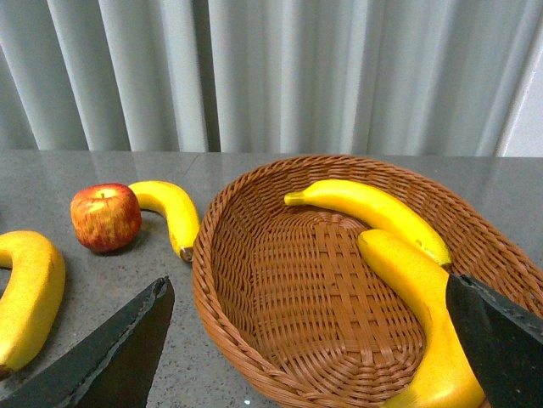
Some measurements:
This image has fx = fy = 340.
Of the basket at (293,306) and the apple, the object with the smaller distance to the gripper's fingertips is the basket.
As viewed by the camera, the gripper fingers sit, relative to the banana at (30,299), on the right.
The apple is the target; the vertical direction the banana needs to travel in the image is up.
